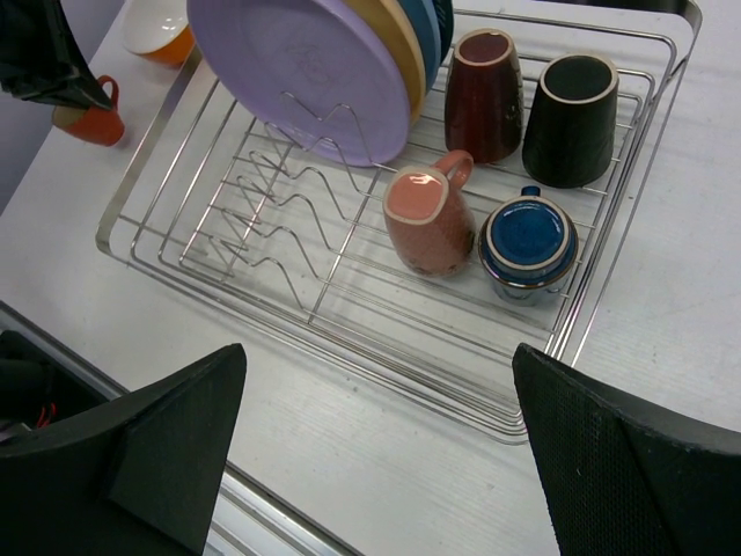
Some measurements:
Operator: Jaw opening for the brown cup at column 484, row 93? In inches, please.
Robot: 2.3
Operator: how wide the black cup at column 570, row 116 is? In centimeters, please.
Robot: 6.0
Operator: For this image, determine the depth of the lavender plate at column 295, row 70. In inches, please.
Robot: 15.1
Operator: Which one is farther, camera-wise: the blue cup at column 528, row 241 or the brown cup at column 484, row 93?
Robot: brown cup
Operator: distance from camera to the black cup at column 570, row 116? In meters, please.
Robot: 0.305
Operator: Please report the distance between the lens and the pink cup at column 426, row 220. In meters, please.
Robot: 0.300
